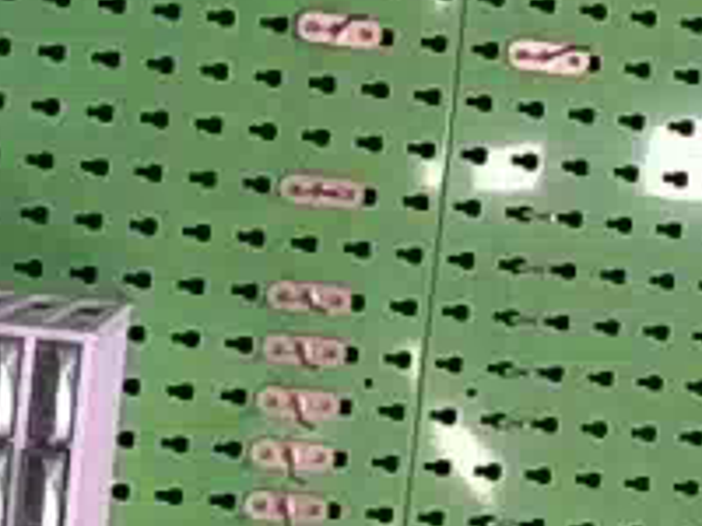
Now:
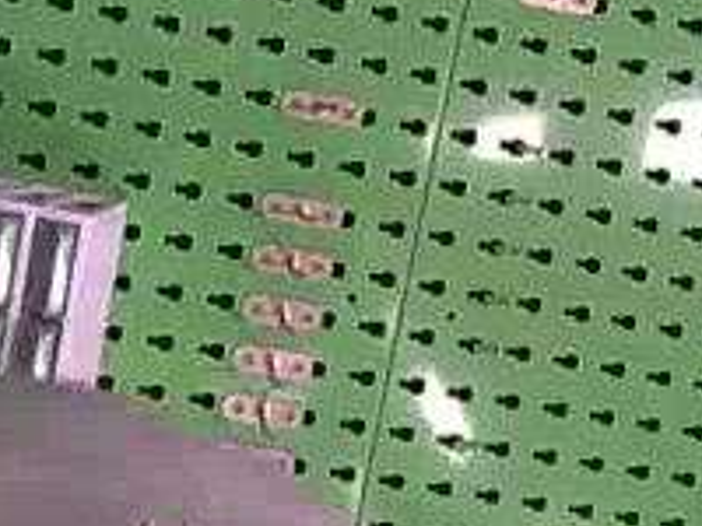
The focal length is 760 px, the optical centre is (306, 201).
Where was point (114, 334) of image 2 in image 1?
[126, 440]
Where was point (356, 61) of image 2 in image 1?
[351, 140]
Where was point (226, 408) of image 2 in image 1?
[247, 507]
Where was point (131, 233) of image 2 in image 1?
[136, 334]
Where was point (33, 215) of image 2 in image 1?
[33, 338]
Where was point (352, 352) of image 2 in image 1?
[374, 437]
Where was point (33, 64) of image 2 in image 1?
[22, 171]
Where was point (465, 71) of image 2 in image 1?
[463, 141]
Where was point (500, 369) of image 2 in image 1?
[527, 443]
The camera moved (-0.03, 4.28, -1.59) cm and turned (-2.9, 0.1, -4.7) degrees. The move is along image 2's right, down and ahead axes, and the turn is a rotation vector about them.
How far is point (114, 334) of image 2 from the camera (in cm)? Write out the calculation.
In image 1: (126, 440)
Lens distortion: small
With the camera's turn undone = (126, 440) rotated by (2.9, -0.1, 4.7) degrees = (110, 383)
Disparity in y = 383 - 334 = 49 px
Pixels from centre = 383 - 201 = 182 px
Depth = (focal length * move down - pixels from centre * move ahead) / disparity = (760 * 4.28 - 182 * (-1.59)) / 49 = (3252.8 - (-289.38)) / 49 = 3542.18 / 49 = 72.3 cm
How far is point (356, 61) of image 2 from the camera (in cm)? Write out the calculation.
In image 1: (351, 140)
Lens distortion: small
With the camera's turn undone = (351, 140) rotated by (2.9, -0.1, 4.7) degrees = (356, 105)
Disparity in y = 105 - 61 = 44 px
Pixels from centre = 105 - 201 = -96 px
Depth = (focal length * move down - pixels from centre * move ahead) / disparity = (760 * 4.28 - (-96) * (-1.59)) / 44 = (3252.8 - 152.64) / 44 = 3100.16 / 44 = 70.5 cm
